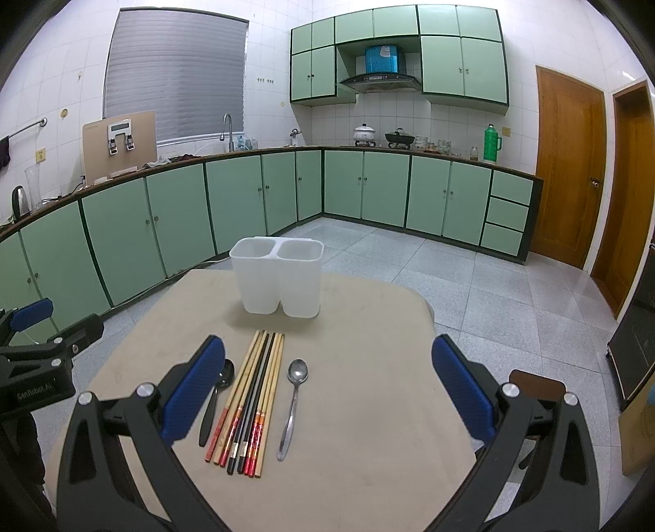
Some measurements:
What's the as-the-crow-flies distance from the spot at pixel (385, 176) to the spot at pixel (536, 274)? Use mm. Just the number.
Answer:
1618
Please compute the straight-line distance between the spot at pixel (270, 341) and the spot at pixel (305, 440). Use mm. Just the number.
Answer:
178
How far from the camera would you say the spot at pixel (440, 241) is? Use mm. Just the number.
Answer:
2101
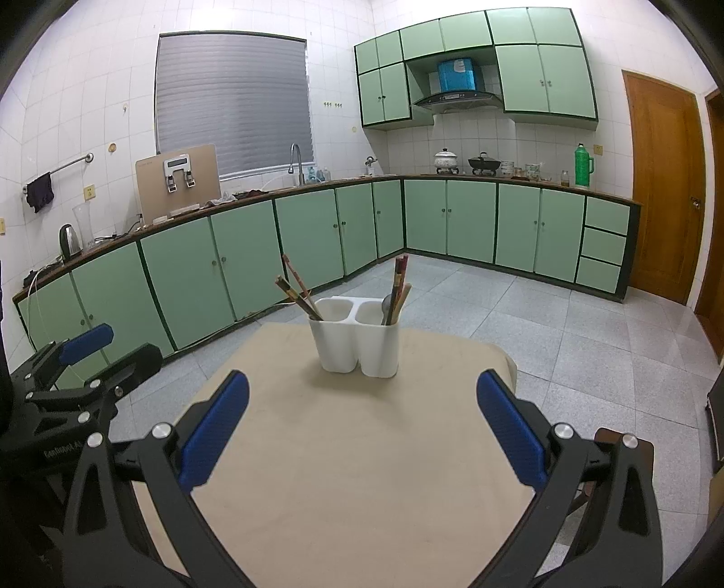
What's the as-the-crow-flies distance from the spot at pixel (562, 348) to the spot at pixel (250, 296)? Use mm. Just the number.
Answer:
1845
Please compute the straight-line distance between the spot at pixel (591, 348) and the spot at pixel (325, 90). Use mm. Just the number.
Answer:
2971
How far from the camera would you say the spot at pixel (325, 90) is? Use mm. Just the number.
Answer:
2124
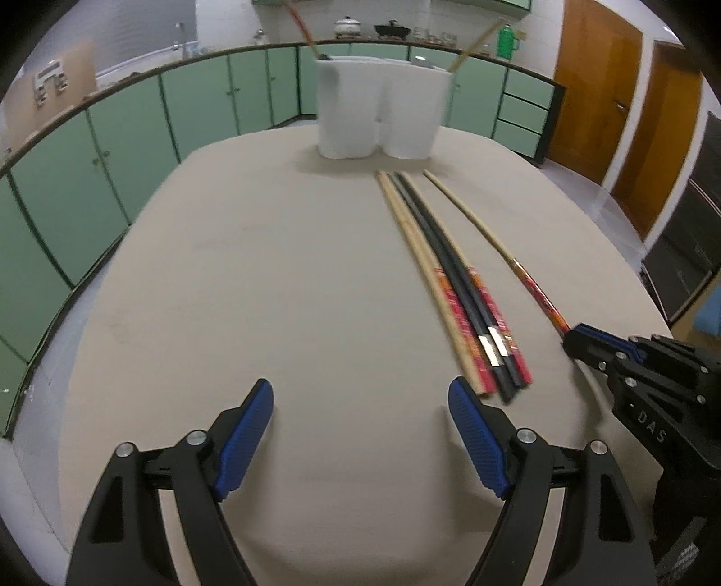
What's the as-the-crow-flies distance from the spot at pixel (411, 250) to the spot at pixel (356, 294)? Use mm. Just the number.
Answer:
57
Please compute the straight-line distance between the spot at pixel (180, 412) and the spot at pixel (183, 171). Use mm. Just the number.
Answer:
330
How far from the camera would you say the spot at pixel (180, 412) is? Use mm. Just the number.
Answer:
115
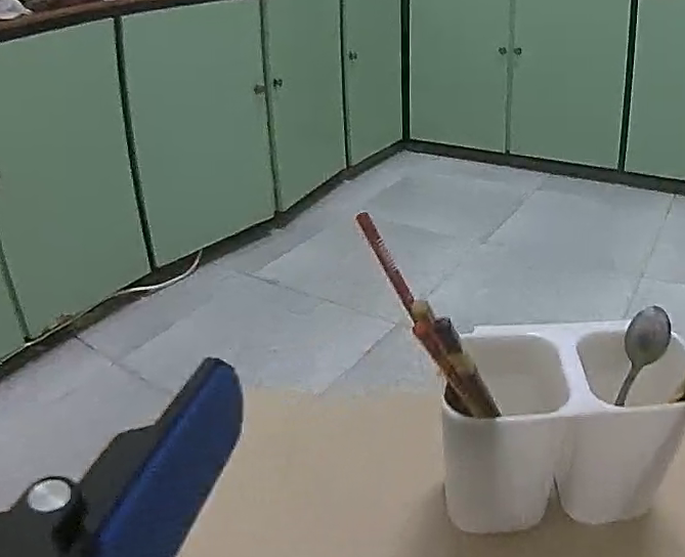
What's the as-the-crow-flies distance from the spot at pixel (269, 202) to the spot at pixel (10, 301)? Use mm. Just the number.
Answer:
907
Please compute the straight-line distance between the spot at pixel (514, 441) and the spot at pixel (455, 274). Use mm. Just the number.
Answer:
1394
How far from the camera would you say the spot at pixel (10, 301) is? Use mm. Just the number.
Answer:
1344
